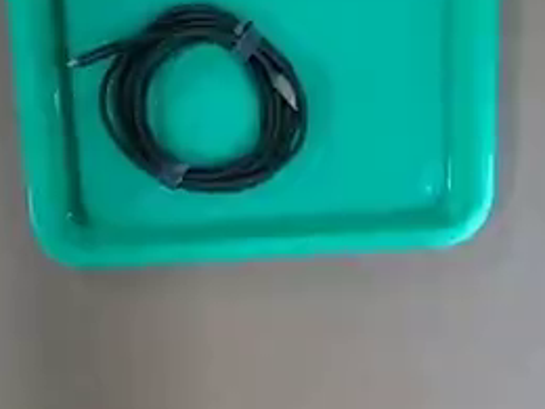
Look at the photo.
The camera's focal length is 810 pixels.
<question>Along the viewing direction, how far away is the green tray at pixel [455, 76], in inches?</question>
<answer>23.9</answer>
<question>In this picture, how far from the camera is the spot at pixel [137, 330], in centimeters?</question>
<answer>61.6</answer>
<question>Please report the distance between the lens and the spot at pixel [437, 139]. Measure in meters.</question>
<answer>0.617</answer>
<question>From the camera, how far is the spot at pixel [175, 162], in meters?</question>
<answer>0.596</answer>
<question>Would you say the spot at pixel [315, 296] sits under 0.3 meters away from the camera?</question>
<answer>No</answer>
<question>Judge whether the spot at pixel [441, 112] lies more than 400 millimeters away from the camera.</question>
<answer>Yes</answer>
